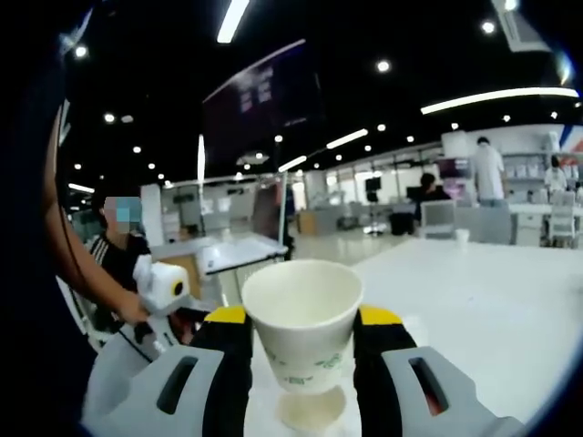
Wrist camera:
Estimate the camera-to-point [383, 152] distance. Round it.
5.4 meters.

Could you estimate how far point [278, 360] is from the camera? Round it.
0.1 meters.

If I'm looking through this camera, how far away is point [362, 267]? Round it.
0.8 meters.

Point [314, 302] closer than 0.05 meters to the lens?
No.

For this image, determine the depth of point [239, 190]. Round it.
6.2 meters.

